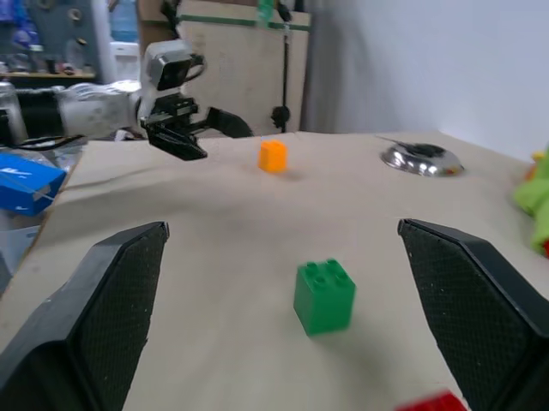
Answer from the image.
Edge to edge, the orange-yellow cube near (273, 153) spans 1.7 in.
The width across the green cube near (324, 288) works out to 1.8 in.
Between the green cube near (324, 288) and the orange-yellow cube near (273, 153), the nearer to the camera turns out to be the green cube.
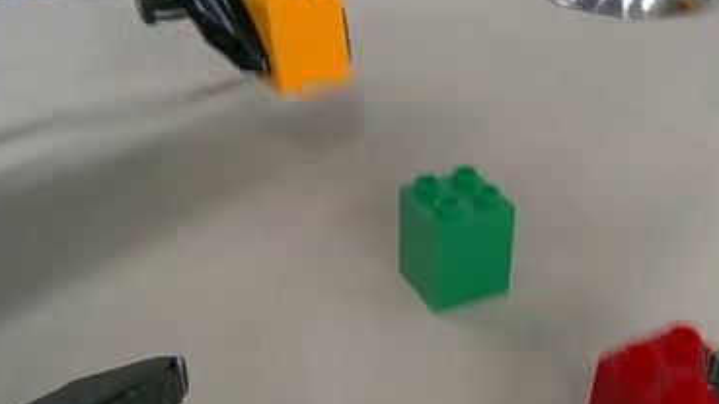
Between the green cube near (458, 221) and the orange-yellow cube near (295, 6), the nearer to the camera turns out to be the green cube.
